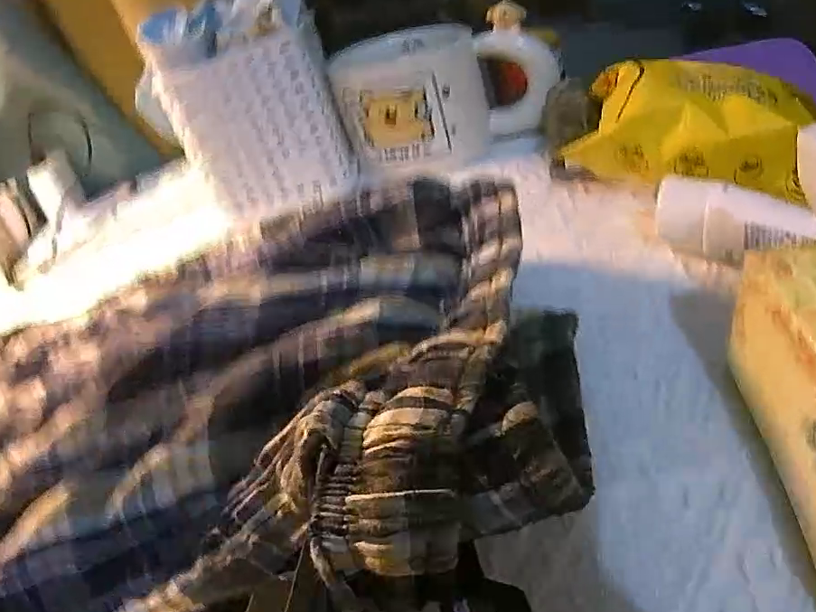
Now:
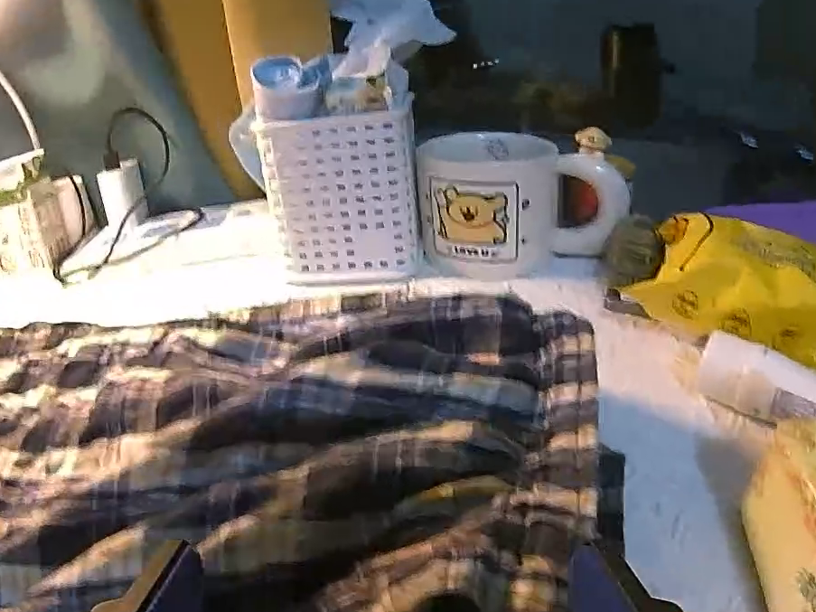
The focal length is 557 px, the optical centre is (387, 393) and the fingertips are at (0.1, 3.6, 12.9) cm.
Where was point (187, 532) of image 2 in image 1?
[107, 479]
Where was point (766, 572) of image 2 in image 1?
[767, 427]
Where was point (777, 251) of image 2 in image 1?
[718, 82]
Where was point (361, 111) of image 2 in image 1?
[254, 39]
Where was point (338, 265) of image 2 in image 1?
[271, 198]
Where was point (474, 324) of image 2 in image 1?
[388, 215]
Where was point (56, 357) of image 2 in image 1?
[9, 366]
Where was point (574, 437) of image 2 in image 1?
[487, 285]
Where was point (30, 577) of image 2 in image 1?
out of view
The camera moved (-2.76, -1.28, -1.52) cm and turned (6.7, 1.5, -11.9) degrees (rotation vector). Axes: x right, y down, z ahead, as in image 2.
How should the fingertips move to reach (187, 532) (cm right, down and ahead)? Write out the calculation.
Match in image 1: (107, 479)
Lens distortion: too large to triangulate
Depth by eye ≈ 15.2 cm
Right of the camera ≈ -5.8 cm
Down from the camera ≈ 4.1 cm
From the fingertips = (right, down, depth) - fingertips = (-5.8, 4.1, 15.2) - (0.1, 3.6, 12.9) = (-5.9, 0.5, 2.3) cm
Would closing now pinch that exact spot? no
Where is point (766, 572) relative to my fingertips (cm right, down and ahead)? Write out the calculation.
Match in image 1: (767, 427)
Lens distortion: too large to triangulate
Depth by eye ≈ 15.3 cm
Right of the camera ≈ 13.1 cm
Down from the camera ≈ 6.2 cm
From the fingertips = (right, down, depth) - fingertips = (13.1, 6.2, 15.3) - (0.1, 3.6, 12.9) = (13.0, 2.6, 2.4) cm
Would closing now pinch that exact spot? no
